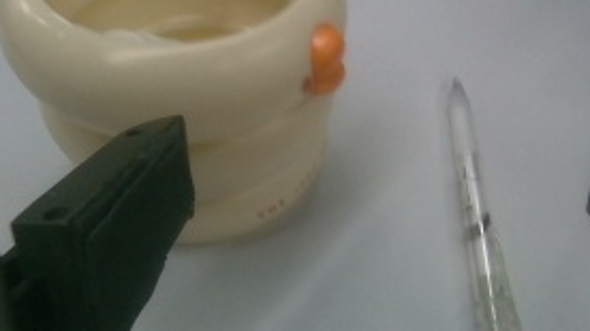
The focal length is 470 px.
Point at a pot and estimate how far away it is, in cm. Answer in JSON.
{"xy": [180, 52], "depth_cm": 11.5}
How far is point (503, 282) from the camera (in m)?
0.191
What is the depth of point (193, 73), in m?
0.116
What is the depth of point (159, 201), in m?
0.078
